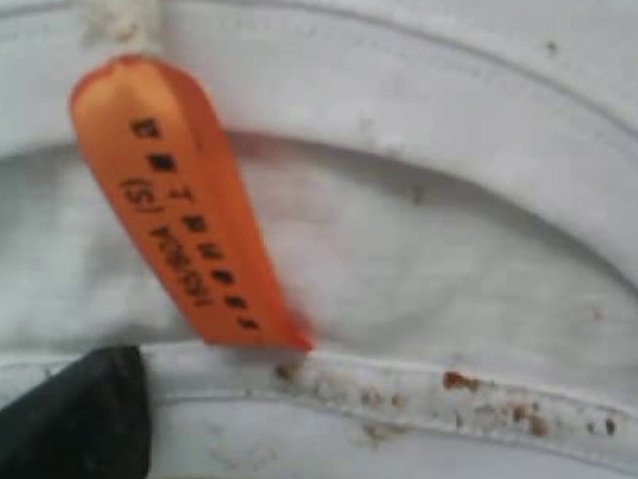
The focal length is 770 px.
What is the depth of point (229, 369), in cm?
12.4
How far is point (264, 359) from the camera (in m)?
0.123
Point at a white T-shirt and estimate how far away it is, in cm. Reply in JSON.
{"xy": [580, 120], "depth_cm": 10.7}
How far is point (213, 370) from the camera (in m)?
0.125
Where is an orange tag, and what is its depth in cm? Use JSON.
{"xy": [155, 149], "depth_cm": 9.5}
